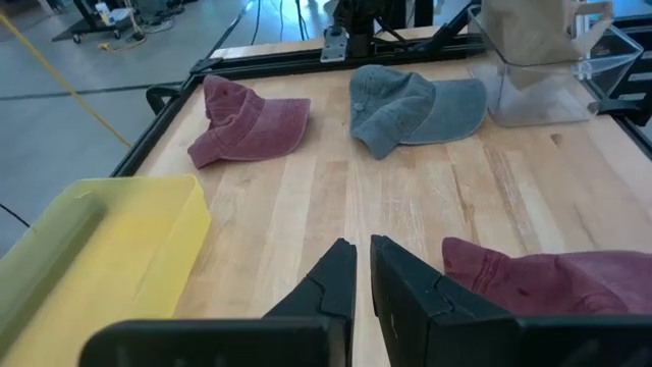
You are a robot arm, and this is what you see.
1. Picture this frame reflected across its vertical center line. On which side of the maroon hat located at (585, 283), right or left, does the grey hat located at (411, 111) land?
right
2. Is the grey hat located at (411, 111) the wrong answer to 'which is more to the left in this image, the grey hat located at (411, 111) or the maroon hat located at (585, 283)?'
no
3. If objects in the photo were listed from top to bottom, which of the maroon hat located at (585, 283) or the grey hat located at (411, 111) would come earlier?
the grey hat
